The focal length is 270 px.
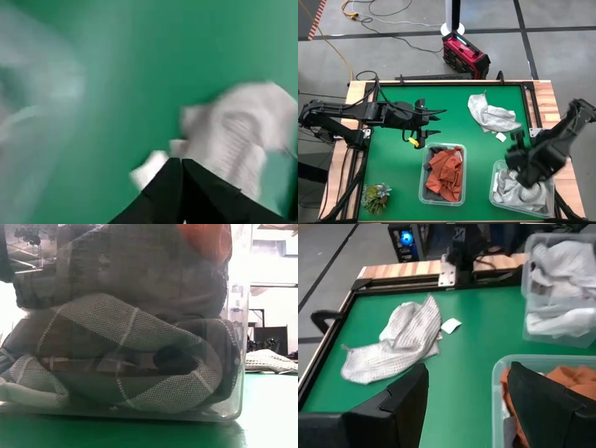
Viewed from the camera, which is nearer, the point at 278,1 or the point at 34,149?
the point at 34,149

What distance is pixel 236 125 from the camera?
1.200 ft

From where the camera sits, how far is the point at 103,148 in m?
0.31

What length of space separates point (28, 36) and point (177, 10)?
18.4 centimetres

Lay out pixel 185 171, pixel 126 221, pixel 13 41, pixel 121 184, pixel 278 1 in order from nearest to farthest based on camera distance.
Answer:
1. pixel 126 221
2. pixel 185 171
3. pixel 13 41
4. pixel 121 184
5. pixel 278 1

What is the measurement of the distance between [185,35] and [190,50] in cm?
2.0

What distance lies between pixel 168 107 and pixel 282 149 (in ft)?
0.86

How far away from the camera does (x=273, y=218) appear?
60 mm

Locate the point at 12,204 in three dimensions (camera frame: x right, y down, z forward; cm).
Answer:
(-13.3, 9.1, 27.0)

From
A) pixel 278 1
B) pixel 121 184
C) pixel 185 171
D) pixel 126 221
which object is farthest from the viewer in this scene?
pixel 278 1

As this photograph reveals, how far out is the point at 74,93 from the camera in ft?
0.97

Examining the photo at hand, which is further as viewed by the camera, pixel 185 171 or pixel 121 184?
pixel 121 184

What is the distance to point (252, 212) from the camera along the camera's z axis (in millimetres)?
62

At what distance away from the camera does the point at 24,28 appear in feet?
0.88

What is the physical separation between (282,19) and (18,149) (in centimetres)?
44.8

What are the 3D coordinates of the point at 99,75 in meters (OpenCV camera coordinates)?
(-0.055, -0.040, 0.307)

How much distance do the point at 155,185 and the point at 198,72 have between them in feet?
1.03

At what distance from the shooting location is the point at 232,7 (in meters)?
0.40

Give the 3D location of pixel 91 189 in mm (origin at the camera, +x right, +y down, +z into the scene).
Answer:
(-65, 88, 310)

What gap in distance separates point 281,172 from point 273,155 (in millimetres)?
43

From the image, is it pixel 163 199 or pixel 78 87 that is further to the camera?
pixel 78 87

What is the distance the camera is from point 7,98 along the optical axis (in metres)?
0.26

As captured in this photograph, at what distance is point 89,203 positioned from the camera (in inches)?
12.18
